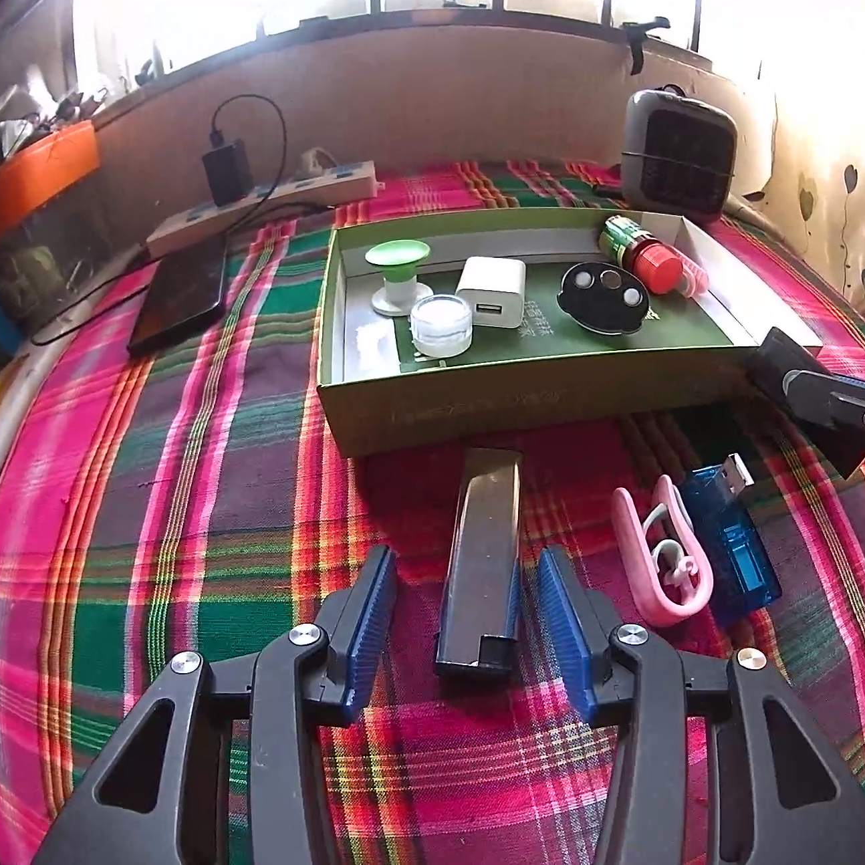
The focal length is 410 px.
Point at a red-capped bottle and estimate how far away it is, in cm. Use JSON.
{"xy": [650, 257], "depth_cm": 20.5}
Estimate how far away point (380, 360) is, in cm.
18.0
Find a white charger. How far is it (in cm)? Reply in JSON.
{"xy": [492, 290], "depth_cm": 18.1}
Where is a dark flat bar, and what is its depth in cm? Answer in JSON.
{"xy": [482, 558], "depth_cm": 11.4}
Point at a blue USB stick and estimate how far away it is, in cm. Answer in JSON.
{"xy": [733, 538], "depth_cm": 10.8}
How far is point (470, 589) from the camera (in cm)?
10.9
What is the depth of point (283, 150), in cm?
35.8
